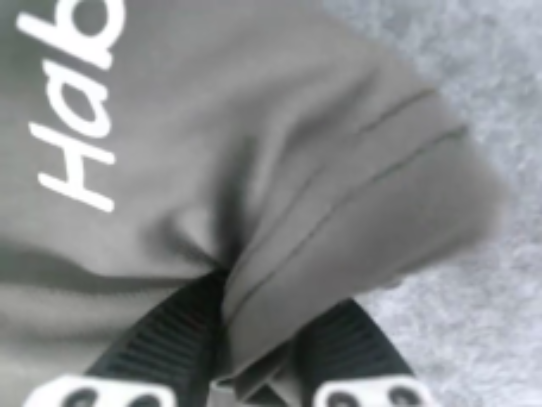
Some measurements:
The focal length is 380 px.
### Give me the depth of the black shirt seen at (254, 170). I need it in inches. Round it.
Around 4 inches.

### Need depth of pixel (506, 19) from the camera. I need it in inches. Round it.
Around 3 inches.

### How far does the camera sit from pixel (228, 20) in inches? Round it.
Around 3 inches.

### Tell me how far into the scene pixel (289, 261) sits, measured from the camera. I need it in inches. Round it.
Around 4 inches.

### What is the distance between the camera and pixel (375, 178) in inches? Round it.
Around 4 inches.

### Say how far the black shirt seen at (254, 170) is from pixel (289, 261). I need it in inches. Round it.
Around 1 inch.

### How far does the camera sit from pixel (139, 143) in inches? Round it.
Around 4 inches.

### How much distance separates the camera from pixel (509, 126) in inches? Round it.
Around 4 inches.

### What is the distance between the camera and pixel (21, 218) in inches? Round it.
Around 4 inches.

